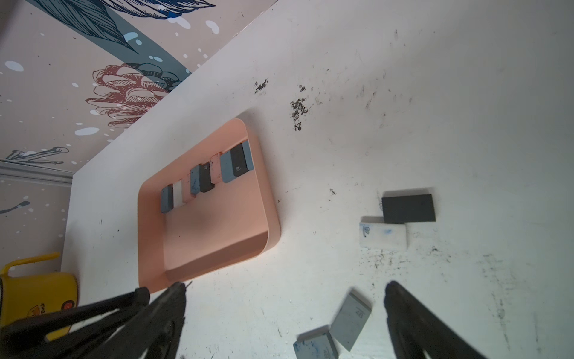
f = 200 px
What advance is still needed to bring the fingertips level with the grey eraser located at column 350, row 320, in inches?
2.5in
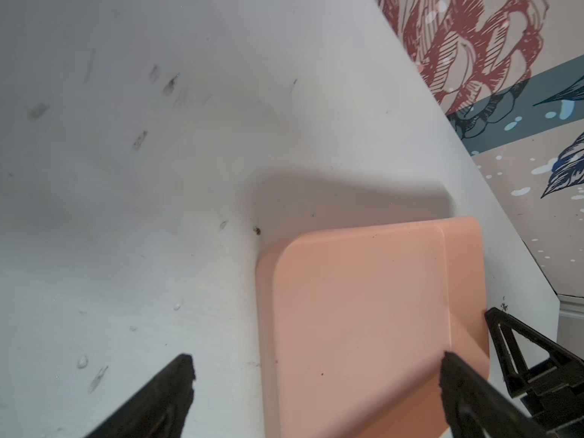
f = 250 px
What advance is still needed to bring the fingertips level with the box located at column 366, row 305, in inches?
4.6in
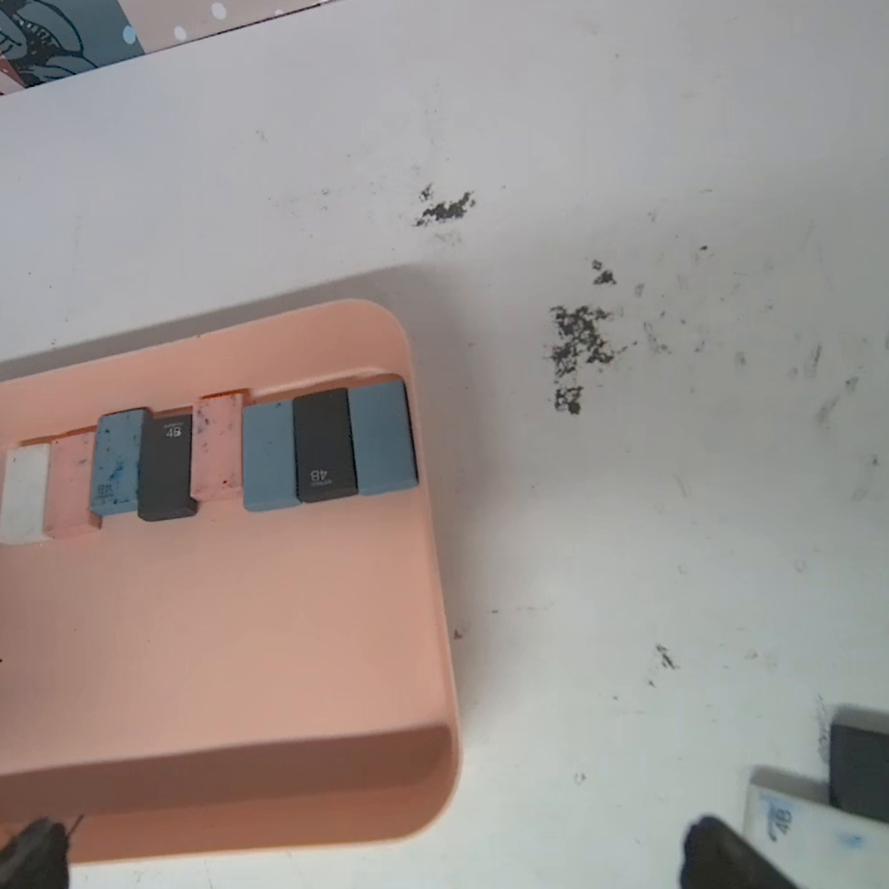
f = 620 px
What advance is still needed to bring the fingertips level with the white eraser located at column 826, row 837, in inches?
2.9in
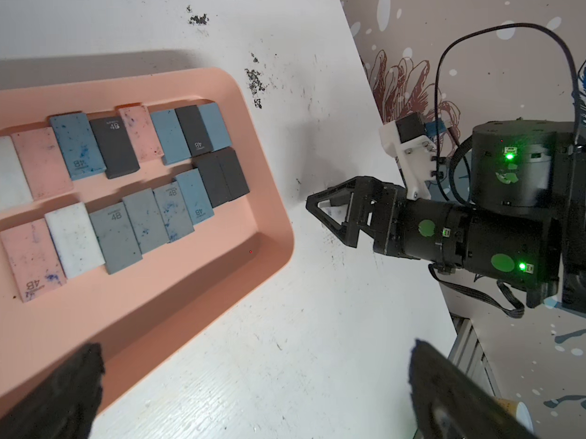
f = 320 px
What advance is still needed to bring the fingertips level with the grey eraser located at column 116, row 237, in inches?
5.0in
